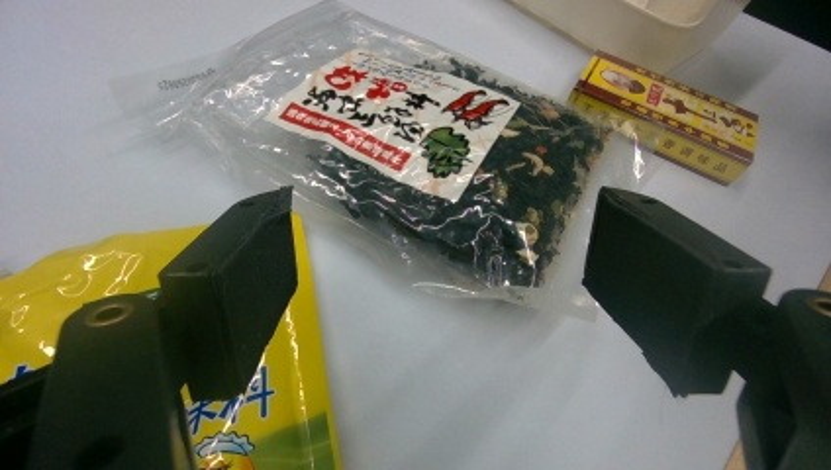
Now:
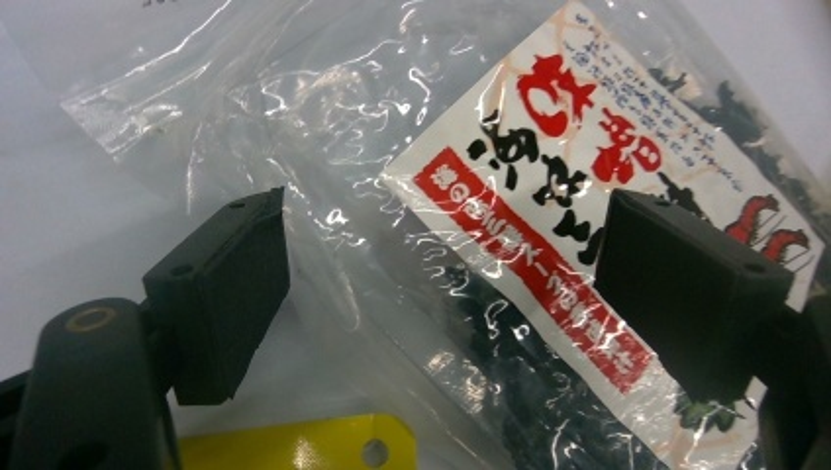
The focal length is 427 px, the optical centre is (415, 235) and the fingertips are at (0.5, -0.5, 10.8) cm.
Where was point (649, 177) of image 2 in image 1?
[399, 94]
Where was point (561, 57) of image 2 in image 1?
[349, 66]
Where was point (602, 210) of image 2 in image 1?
[373, 108]
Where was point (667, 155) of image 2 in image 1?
[411, 85]
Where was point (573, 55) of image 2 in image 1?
[357, 65]
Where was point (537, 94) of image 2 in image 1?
[335, 79]
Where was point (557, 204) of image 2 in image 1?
[350, 111]
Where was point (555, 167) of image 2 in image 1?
[346, 99]
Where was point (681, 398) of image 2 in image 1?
[432, 167]
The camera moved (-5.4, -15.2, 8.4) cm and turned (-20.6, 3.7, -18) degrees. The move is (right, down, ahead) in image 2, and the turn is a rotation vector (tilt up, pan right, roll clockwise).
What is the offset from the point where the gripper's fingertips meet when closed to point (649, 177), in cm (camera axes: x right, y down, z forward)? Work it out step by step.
Match in image 1: (399, 94)
Lens distortion: small
Without the rotation = (399, 94) rotated by (20.6, -3.7, 18) degrees = (447, -109)
Disparity in y = -109 − 177 = -286 px
Pixels from centre = -109 − 235 = -344 px
Depth = (focal length × move down − pixels from centre × move ahead) ÷ disparity = (427 × (-15.2) − (-344) × 8.4) ÷ (-286) = (-6490.4 − (-2889.6)) ÷ (-286) = -3600.8 ÷ (-286) = 12.6 cm
Right of the camera = (x − centre x) × depth ÷ focal length = (649 − 415) × 12.6 ÷ 427 = 6.9 cm
Down from the camera = (y − centre y) × depth ÷ focal length = (177 − 235) × 12.6 ÷ 427 = -1.7 cm
From the fingertips = (right, down, depth) − fingertips = (6.9, -1.7, 12.6) − (0.5, -0.5, 10.8) = (6.4, -1.2, 1.8) cm
Between the fingers? no
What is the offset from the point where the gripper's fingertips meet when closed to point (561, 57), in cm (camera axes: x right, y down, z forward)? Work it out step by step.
Match in image 1: (349, 66)
Lens distortion: small
Without the rotation = (349, 66) rotated by (20.6, -3.7, 18) degrees = (399, -175)
Disparity in y = -175 − 57 = -232 px
Pixels from centre = -175 − 235 = -410 px
Depth = (focal length × move down − pixels from centre × move ahead) ÷ disparity = (427 × (-15.2) − (-410) × 8.4) ÷ (-232) = (-6490.4 − (-3444)) ÷ (-232) = -3046.4 ÷ (-232) = 13.1 cm
Right of the camera = (x − centre x) × depth ÷ focal length = (561 − 415) × 13.1 ÷ 427 = 4.5 cm
Down from the camera = (y − centre y) × depth ÷ focal length = (57 − 235) × 13.1 ÷ 427 = -5.5 cm
From the fingertips = (right, down, depth) − fingertips = (4.5, -5.5, 13.1) − (0.5, -0.5, 10.8) = (4.0, -5.0, 2.3) cm
Between the fingers? no
